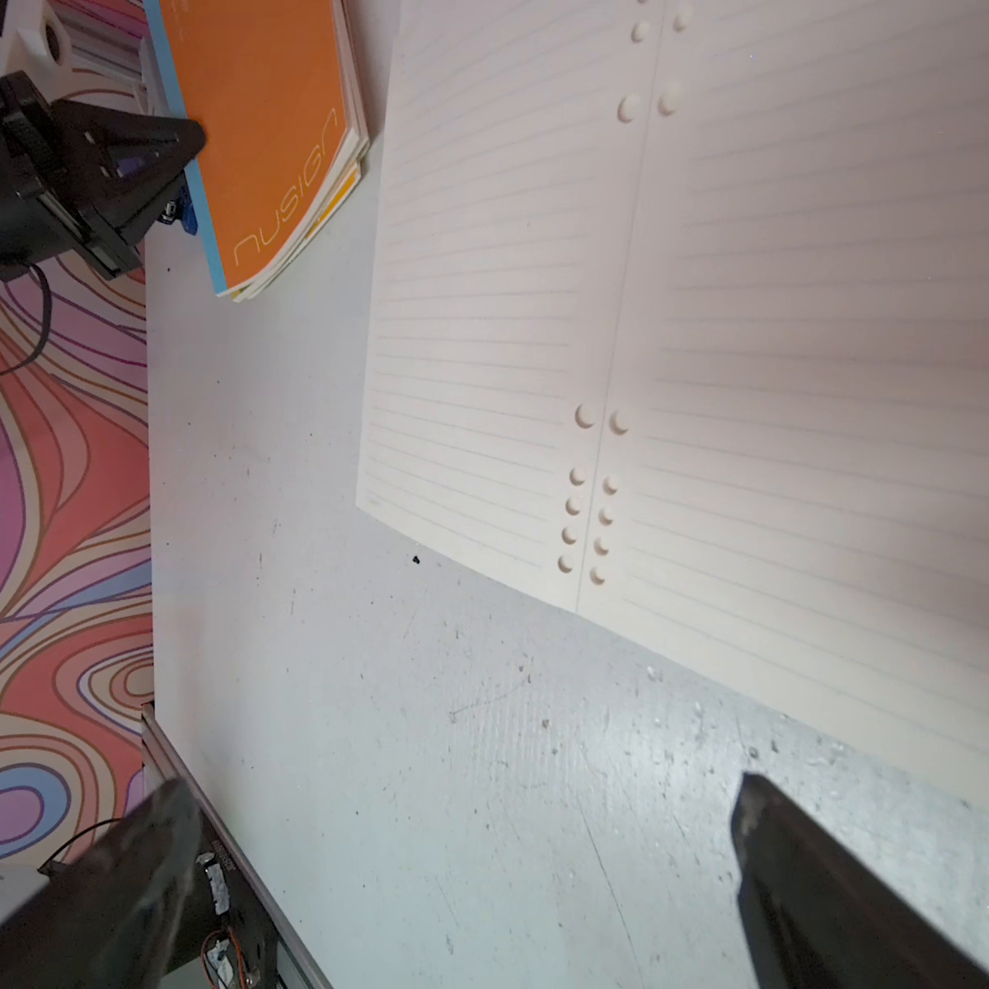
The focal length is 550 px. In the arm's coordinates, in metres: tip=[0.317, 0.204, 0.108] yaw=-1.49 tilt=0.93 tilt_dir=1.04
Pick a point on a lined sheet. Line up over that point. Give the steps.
Lined sheet: at (508, 180)
Going straight down, the gripper lands at: (719, 688)
Error right in the image ≈ -0.077 m
Error up in the image ≈ 0.166 m
Image right, in the arm's axes = (cos(yaw), sin(yaw)) = (cos(-1.49), sin(-1.49)) = (0.081, -0.997)
Image up, in the arm's axes = (-sin(yaw), cos(yaw)) = (0.997, 0.081)
Move = error right × image right + error up × image up = -0.077 × (0.081, -0.997) + 0.166 × (0.997, 0.081) = (0.159, 0.090) m
New position = tip + move = (0.317, 0.204) + (0.159, 0.090) = (0.476, 0.294) m
Length of the move = √(0.159² + 0.090²) = 0.183 m
Lined up before moving (within 0.02 m)? 0.183 ≥ 0.02, so no
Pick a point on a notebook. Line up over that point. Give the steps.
Notebook: at (827, 327)
Going straight down, the gripper lands at: (719, 688)
Error right in the image ≈ 0.028 m
Error up in the image ≈ 0.091 m
Image right, in the arm's axes = (cos(yaw), sin(yaw)) = (cos(-1.49), sin(-1.49)) = (0.081, -0.997)
Image up, in the arm's axes = (-sin(yaw), cos(yaw)) = (0.997, 0.081)
Move = error right × image right + error up × image up = 0.028 × (0.081, -0.997) + 0.091 × (0.997, 0.081) = (0.093, -0.021) m
New position = tip + move = (0.317, 0.204) + (0.093, -0.021) = (0.410, 0.183) m
Length of the move = √(0.093² + (-0.021)²) = 0.095 m
Lined up before moving (within 0.02 m)? 0.095 ≥ 0.02, so no
